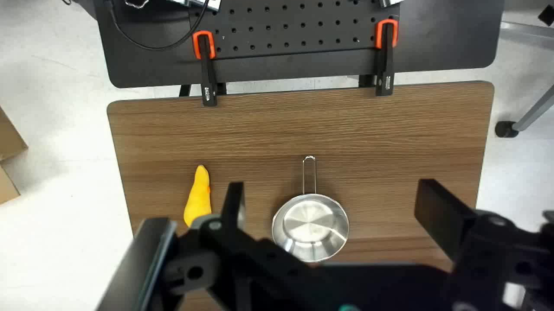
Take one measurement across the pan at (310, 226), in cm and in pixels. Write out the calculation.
Real span ≈ 12.0 cm
Opposite edges: (289, 199), (349, 230)
Span in the image = sqrt((349 - 289)^2 + (230 - 199)^2) = 68 px
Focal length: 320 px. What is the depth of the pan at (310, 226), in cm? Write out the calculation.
Distance from the camera = focal length * real span / span in the image = 320 * 12.0 / 68 = 56.5 cm
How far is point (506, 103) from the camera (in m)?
1.187
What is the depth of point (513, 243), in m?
0.103
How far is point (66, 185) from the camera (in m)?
1.348
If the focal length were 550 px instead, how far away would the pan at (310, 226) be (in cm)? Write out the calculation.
Distance from the camera = focal length * real span / span in the image = 550 * 12.0 / 68 = 97.1 cm
